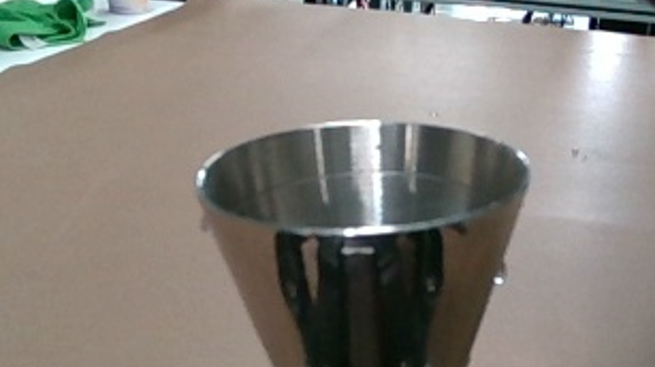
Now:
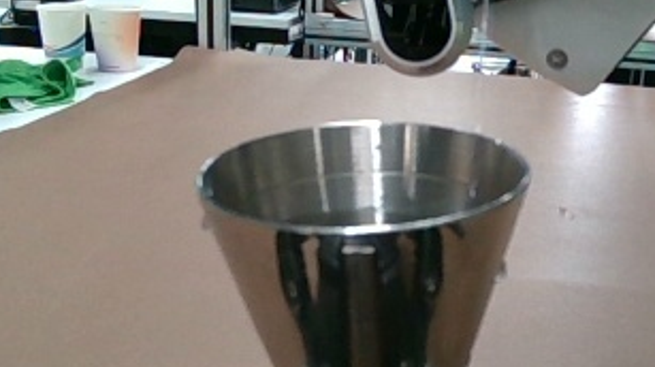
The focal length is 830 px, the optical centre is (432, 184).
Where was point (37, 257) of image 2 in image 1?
[45, 184]
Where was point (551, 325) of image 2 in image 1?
[561, 259]
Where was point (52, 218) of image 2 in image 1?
[61, 148]
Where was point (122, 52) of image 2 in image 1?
out of view
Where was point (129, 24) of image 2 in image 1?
out of view
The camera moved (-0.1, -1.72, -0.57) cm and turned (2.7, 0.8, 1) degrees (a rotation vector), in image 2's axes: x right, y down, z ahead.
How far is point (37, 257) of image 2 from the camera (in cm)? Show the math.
In image 1: (45, 184)
Lens distortion: small
Without the rotation = (45, 184) rotated by (-2.7, -0.8, -1) degrees = (31, 230)
Shift in y = 230 − 257 = -27 px
Pixels from centre = 230 − 184 = 46 px
Depth = (focal length × move down − pixels from centre × move ahead) / shift = (830 × (-1.72) − 46 × (-0.57)) / (-27) = (-1427.6 − (-26.22)) / (-27) = -1401.38 / (-27) = 51.9 cm
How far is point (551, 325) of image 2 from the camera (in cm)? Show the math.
In image 1: (561, 259)
Lens distortion: small
Without the rotation = (561, 259) rotated by (-2.7, -0.8, -1) degrees = (551, 296)
Shift in y = 296 − 325 = -29 px
Pixels from centre = 296 − 184 = 112 px
Depth = (focal length × move down − pixels from centre × move ahead) / shift = (830 × (-1.72) − 112 × (-0.57)) / (-29) = (-1427.6 − (-63.84)) / (-29) = -1363.76 / (-29) = 47.0 cm
